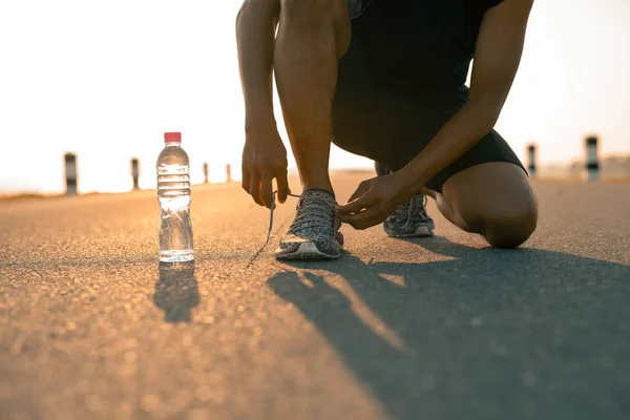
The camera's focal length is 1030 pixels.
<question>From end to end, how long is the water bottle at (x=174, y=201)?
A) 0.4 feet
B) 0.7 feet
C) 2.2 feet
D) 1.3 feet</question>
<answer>B</answer>
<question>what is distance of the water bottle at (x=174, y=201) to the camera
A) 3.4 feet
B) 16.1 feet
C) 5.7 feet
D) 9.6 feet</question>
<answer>C</answer>
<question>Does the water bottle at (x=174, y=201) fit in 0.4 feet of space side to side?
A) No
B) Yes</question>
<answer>B</answer>
